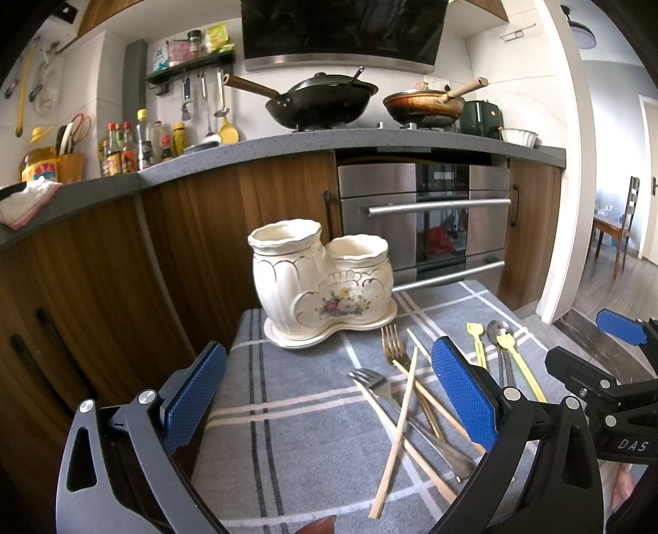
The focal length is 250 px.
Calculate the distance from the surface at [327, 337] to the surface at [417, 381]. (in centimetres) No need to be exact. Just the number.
14

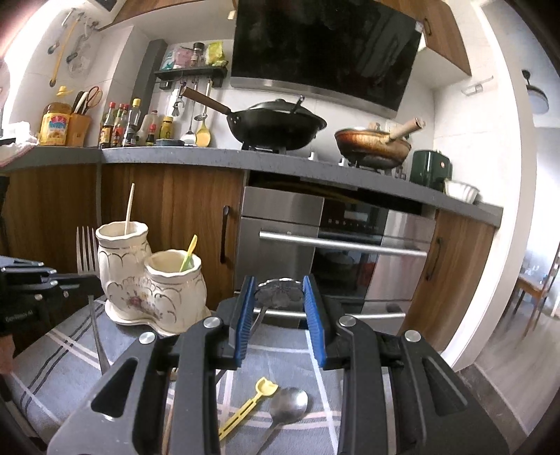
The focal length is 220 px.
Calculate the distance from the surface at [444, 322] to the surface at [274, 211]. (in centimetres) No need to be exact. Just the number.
88

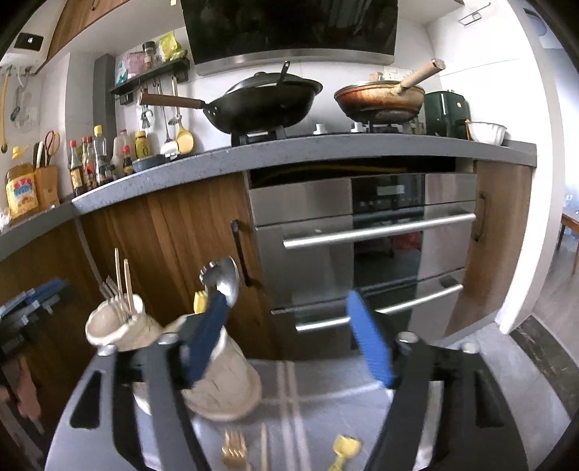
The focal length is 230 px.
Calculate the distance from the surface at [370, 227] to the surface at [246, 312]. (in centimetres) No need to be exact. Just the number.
35

